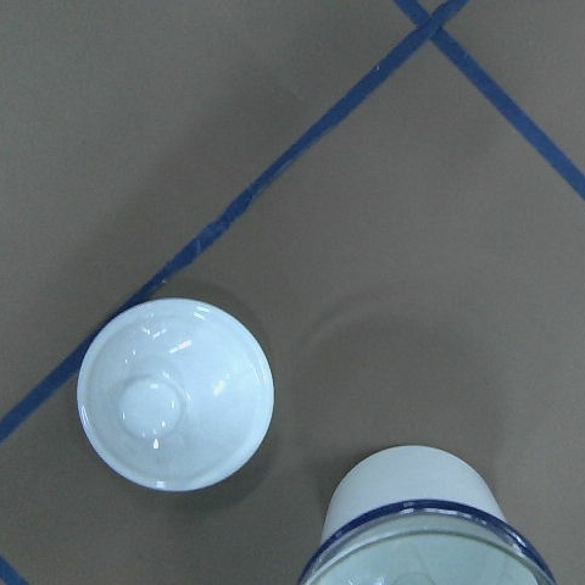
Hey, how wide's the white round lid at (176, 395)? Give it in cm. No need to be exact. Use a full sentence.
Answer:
The real width of the white round lid at (176, 395) is roughly 10 cm.
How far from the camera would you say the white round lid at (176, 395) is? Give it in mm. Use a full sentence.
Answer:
The estimated depth of the white round lid at (176, 395) from the camera is 292 mm.
